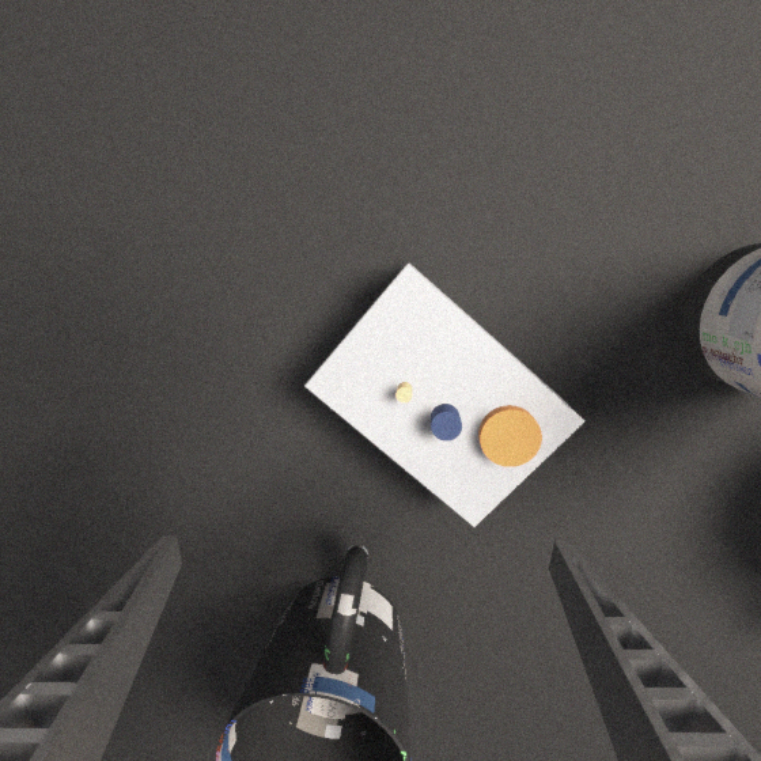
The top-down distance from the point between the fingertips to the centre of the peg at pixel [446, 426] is 2.7 centimetres.
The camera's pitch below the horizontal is 76 deg.
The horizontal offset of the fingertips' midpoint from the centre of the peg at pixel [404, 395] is 2.5 centimetres.
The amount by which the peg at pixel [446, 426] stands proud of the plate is 1.1 centimetres.
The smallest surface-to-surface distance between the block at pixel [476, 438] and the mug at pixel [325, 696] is 4.0 centimetres.
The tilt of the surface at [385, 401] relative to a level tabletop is 0 deg.
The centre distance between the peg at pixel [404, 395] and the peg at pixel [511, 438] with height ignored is 4.5 centimetres.
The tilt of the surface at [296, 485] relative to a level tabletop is 0 deg.
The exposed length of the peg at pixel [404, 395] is 0.9 centimetres.
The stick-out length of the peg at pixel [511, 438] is 0.6 centimetres.
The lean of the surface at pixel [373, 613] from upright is 6 deg.
